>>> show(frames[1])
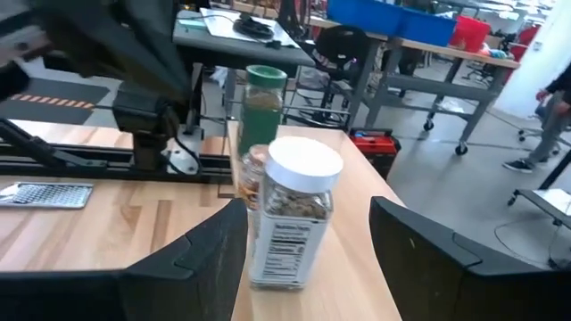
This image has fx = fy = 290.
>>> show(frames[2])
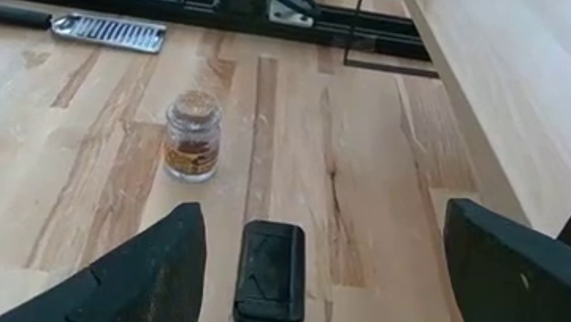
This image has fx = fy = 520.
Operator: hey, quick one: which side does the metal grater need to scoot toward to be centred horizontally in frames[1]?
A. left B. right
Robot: B. right
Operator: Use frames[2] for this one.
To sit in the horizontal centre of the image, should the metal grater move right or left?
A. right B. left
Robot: A. right
